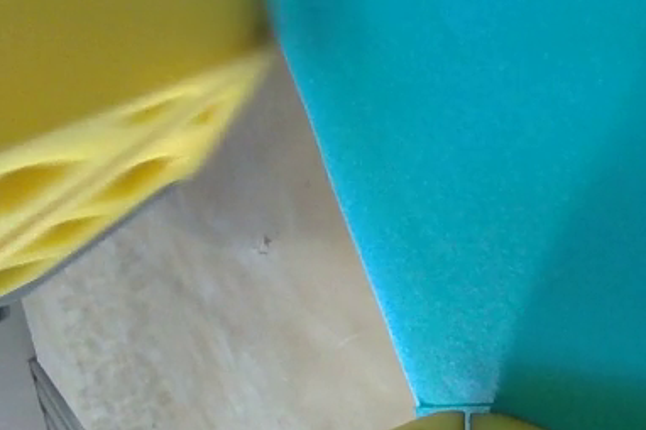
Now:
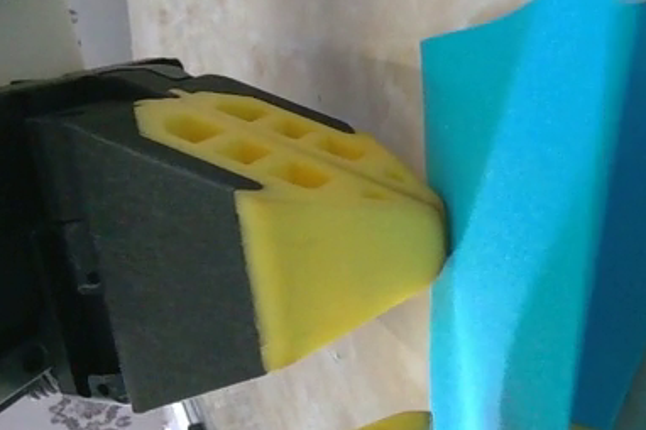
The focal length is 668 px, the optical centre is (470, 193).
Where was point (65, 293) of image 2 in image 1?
out of view
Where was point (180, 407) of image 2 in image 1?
out of view
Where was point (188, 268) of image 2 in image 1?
out of view
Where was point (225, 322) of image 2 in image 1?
out of view
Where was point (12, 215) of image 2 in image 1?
out of view
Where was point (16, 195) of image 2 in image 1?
out of view
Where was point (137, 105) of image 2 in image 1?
out of view
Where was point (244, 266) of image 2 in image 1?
out of view
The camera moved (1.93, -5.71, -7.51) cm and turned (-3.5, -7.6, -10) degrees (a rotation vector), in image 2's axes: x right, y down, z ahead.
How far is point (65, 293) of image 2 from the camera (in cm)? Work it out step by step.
Match in image 1: out of view, so can't triangulate
Estimated depth ≈ 13.5 cm
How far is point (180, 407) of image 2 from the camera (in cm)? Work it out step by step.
Match in image 1: out of view, so can't triangulate
Estimated depth ≈ 57.6 cm
